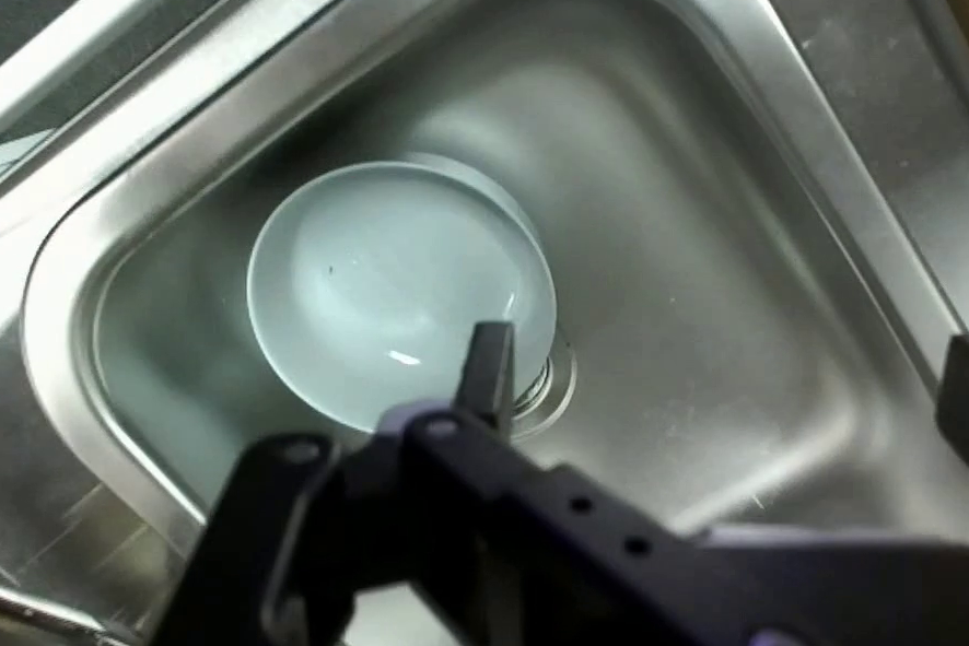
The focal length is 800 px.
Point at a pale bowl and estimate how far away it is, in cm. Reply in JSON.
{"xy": [390, 281], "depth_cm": 52.9}
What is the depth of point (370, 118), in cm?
48.3
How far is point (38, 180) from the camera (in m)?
0.35
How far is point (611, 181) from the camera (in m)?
0.50
